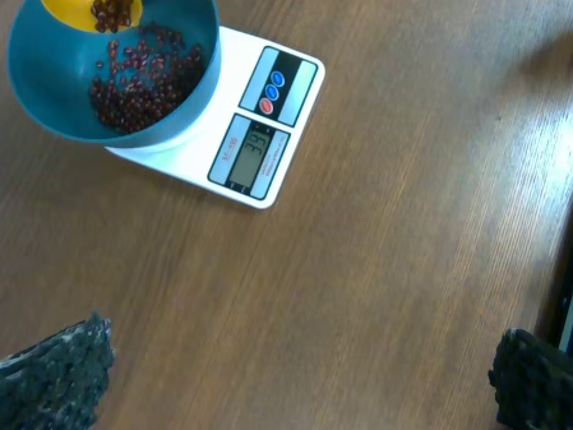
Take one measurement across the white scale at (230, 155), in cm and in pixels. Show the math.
True span ≈ 15.1 cm
Opposite edges: (189, 182), (246, 35)
Span in the image = √((246 − 189)² + (182 − 35)²) = 158 px
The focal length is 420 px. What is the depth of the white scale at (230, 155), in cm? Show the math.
Distance from the camera = focal length × true span / span in the image = 420 × 15.1 / 158 = 40.1 cm
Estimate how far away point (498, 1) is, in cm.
41.2
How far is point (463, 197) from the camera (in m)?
0.373
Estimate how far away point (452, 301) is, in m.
0.355
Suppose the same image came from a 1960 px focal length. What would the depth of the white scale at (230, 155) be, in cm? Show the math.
Distance from the camera = focal length × true span / span in the image = 1960 × 15.1 / 158 = 187.3 cm
